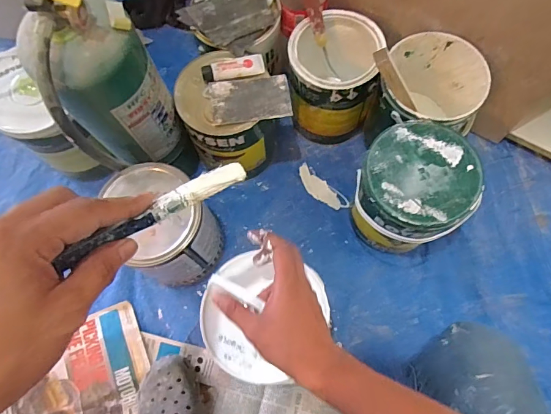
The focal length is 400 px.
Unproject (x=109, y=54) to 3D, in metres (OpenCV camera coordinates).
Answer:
(-0.192, -0.177, 0.465)

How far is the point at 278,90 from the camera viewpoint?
65.8 centimetres

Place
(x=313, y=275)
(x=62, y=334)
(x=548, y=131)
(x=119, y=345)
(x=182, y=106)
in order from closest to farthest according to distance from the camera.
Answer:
(x=62, y=334)
(x=313, y=275)
(x=182, y=106)
(x=119, y=345)
(x=548, y=131)

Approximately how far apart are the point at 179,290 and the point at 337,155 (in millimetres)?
418

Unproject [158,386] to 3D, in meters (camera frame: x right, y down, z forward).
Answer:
(-0.196, 0.299, 0.669)

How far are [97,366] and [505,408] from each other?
63.9cm

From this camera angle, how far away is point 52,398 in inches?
27.86

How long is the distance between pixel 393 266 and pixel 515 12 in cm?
45.6

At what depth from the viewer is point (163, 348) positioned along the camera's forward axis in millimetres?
724

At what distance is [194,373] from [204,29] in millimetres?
595

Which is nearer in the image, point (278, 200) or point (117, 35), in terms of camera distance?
point (117, 35)

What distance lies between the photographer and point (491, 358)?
0.470m

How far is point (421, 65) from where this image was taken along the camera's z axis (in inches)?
29.65

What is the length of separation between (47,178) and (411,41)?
2.540 feet

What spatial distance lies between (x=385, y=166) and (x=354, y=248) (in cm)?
22.3

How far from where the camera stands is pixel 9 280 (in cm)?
19.6

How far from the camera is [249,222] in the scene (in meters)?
0.811

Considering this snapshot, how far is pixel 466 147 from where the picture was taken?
60.8cm

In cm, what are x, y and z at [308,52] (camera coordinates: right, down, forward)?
(6.2, -29.0, 75.6)

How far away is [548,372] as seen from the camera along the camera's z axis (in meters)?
0.699

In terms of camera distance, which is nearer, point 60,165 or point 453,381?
point 453,381

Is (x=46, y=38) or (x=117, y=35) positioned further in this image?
(x=117, y=35)

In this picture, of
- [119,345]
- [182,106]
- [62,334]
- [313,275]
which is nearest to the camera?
[62,334]
